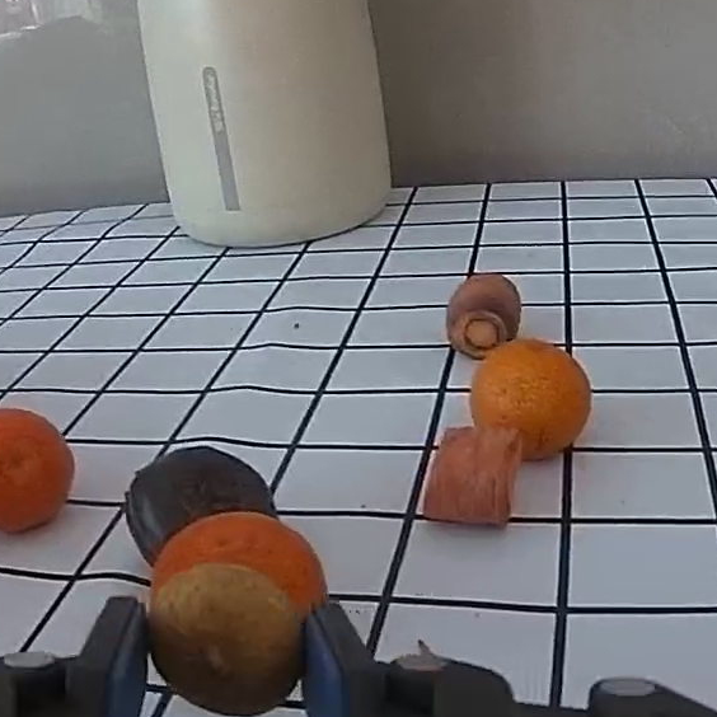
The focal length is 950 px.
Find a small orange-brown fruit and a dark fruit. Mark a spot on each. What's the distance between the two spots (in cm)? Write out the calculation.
Small orange-brown fruit: pixel (534, 392), depth ≈ 28.1 cm
Dark fruit: pixel (187, 484), depth ≈ 26.4 cm
Offset across the image ≈ 10.8 cm
Depth offset = 28.1 − 26.4 = 1.7 cm
Total distance = √(offset across the image² + depth offset²) = √(10.8² + 1.7²) = 10.9 cm
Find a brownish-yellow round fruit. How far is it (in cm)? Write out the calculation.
Position in the image: (223, 622)
Opposite edges: (226, 563), (226, 715)
Span in pixels = 715 − 563 = 152 px
Physical span ≈ 2.2 cm
Depth = focal length × physical span ÷ span in pixels = 950 × 2.2 ÷ 152 = 13.8 cm
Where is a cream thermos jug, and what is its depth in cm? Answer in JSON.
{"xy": [258, 42], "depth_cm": 47.5}
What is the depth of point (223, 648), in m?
0.13
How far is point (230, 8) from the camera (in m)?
0.47
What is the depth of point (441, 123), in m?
0.59
